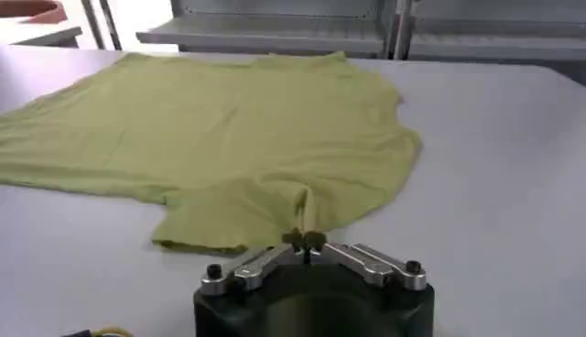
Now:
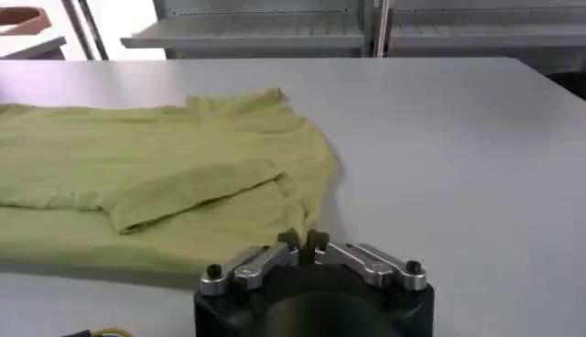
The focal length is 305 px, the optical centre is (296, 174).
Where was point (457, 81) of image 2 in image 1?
[487, 88]
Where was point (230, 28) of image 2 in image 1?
[246, 28]
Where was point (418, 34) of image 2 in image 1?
[438, 43]
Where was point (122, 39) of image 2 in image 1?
[137, 34]
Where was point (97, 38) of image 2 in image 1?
[113, 30]
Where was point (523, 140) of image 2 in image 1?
[566, 151]
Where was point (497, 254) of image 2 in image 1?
[556, 272]
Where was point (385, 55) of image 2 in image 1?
[403, 62]
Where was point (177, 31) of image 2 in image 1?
[192, 28]
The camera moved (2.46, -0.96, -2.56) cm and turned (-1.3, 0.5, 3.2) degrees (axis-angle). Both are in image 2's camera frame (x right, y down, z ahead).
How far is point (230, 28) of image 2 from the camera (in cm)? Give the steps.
In image 1: (246, 28)
Lens distortion: small
Without the rotation = (246, 28) rotated by (1.3, -0.5, -3.2) degrees = (234, 22)
Disparity in y = 22 - 28 = -6 px, too small to triangulate
Depth by eye ≈ 118.3 cm
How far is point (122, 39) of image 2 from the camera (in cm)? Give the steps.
In image 1: (137, 34)
Lens distortion: small
Without the rotation = (137, 34) rotated by (1.3, -0.5, -3.2) degrees = (124, 34)
Disparity in y = 34 - 39 = -5 px, too small to triangulate
Depth by eye ≈ 113.3 cm
